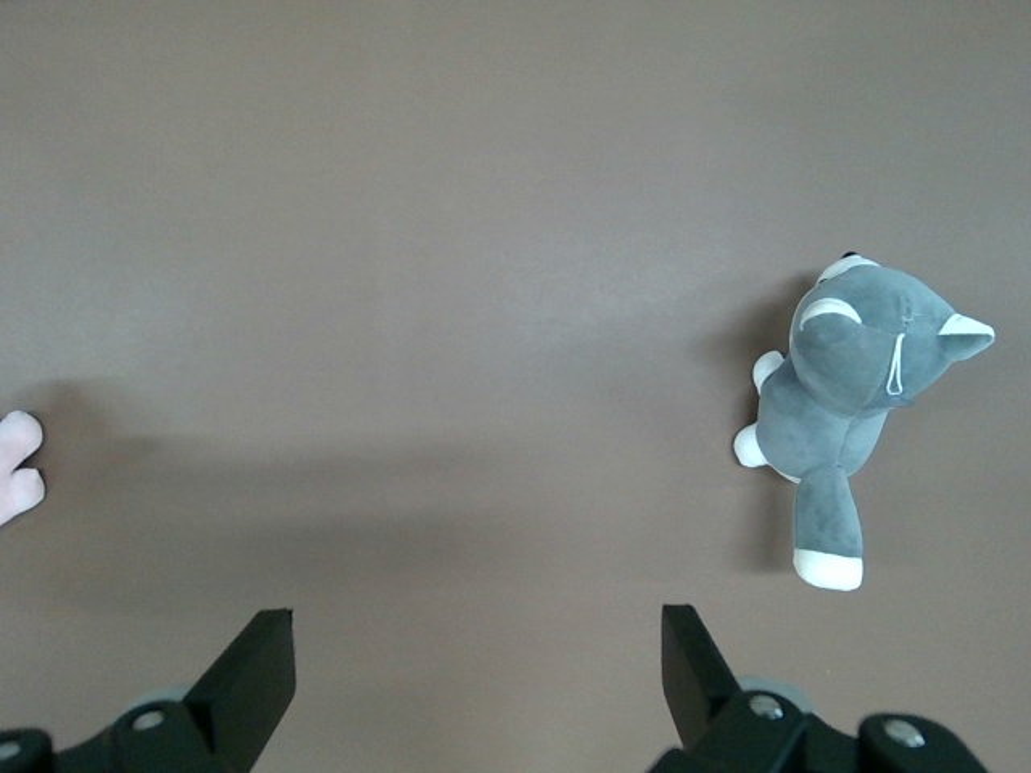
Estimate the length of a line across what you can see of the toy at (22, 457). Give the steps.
True size ~ 9.4 cm
Edge pixels: (22, 413), (22, 512)
Apparent size = 512 - 413 = 99 px
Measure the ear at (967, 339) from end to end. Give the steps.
True size ~ 3.2 cm
Edge pixels: (949, 320), (979, 351)
Apparent size = sqrt((979 - 949)**2 + (351 - 320)**2) = 43 px
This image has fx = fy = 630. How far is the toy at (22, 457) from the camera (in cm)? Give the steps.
Distance = focal length * true size / apparent size = 630 * 9.4 / 99 = 59.8 cm
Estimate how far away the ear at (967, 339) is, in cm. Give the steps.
Distance = focal length * true size / apparent size = 630 * 3.2 / 43 = 46.9 cm
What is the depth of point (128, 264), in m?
0.593
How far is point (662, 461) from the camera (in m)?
0.607
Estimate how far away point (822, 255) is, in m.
0.596
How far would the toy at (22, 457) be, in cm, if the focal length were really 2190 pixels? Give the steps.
Distance = focal length * true size / apparent size = 2190 * 9.4 / 99 = 207.9 cm
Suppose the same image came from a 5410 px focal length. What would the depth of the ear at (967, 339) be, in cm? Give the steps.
Distance = focal length * true size / apparent size = 5410 * 3.2 / 43 = 402.6 cm
